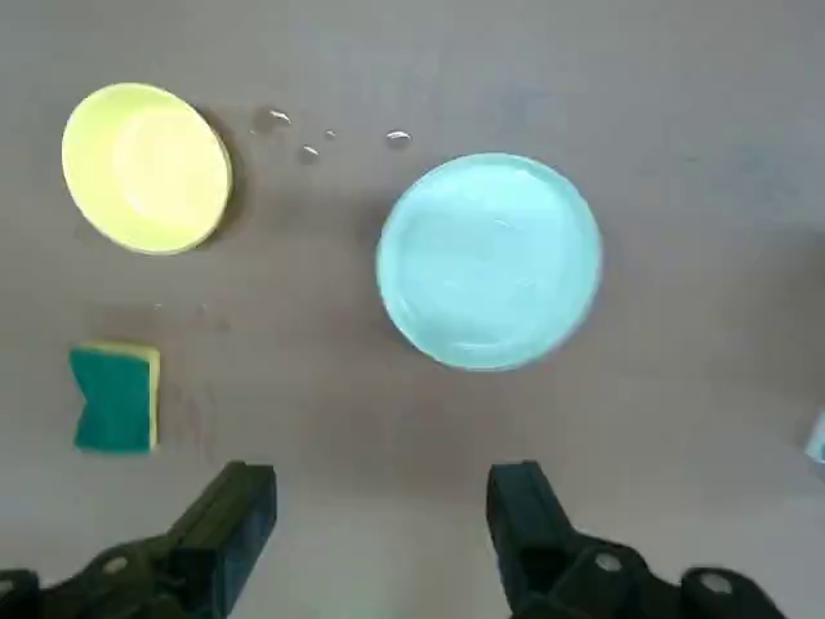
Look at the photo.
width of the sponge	2.5 inches.
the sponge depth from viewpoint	17.6 inches.
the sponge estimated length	4.2 inches.
